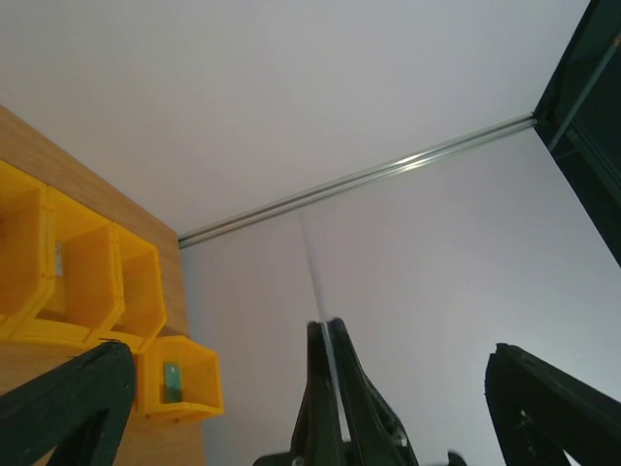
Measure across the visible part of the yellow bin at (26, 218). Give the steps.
Actual size ≈ 16.0 cm
Opposite edges: (26, 175), (26, 315)
Size in pixels = 315 − 175 = 140 px
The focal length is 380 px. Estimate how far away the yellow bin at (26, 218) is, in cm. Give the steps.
Distance = focal length × actual size / size in pixels = 380 × 16.0 / 140 = 43.4 cm
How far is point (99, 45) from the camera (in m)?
0.51
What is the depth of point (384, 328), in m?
0.82
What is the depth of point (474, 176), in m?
0.90
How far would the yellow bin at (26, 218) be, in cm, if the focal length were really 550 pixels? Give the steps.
Distance = focal length × actual size / size in pixels = 550 × 16.0 / 140 = 62.9 cm
